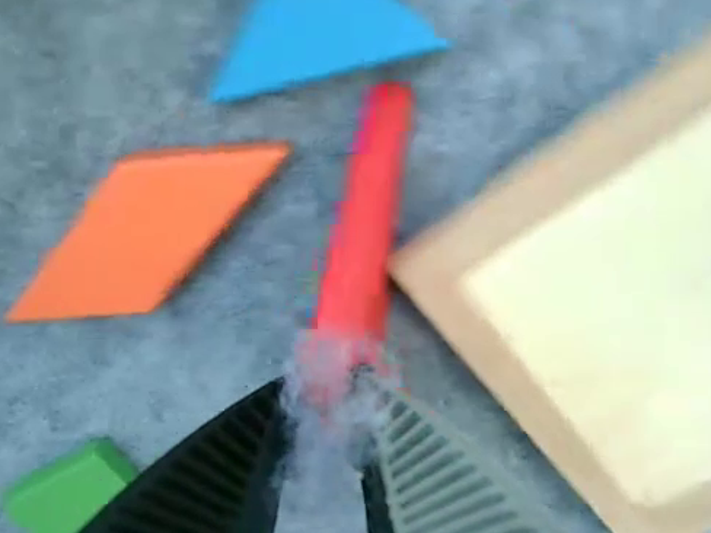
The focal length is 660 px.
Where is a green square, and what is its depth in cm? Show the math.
Pixel: (54, 501)
Opposite edges: (24, 528), (115, 445)
Size in the image = √((115 - 24)² + (528 - 445)²) = 123 px
True size ≈ 3.3 cm
Distance = focal length · true size / size in the image = 660 · 3.3 / 123 = 17.7 cm
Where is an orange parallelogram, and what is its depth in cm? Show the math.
Pixel: (158, 213)
Opposite edges: (97, 189), (191, 269)
Size in the image = √((191 - 97)² + (269 - 189)²) = 123 px
True size ≈ 2.4 cm
Distance = focal length · true size / size in the image = 660 · 2.4 / 123 = 12.9 cm
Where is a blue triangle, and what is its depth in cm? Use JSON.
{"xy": [319, 24], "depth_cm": 11.8}
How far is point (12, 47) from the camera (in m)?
0.129
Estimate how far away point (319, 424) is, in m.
0.115
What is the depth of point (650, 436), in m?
0.170
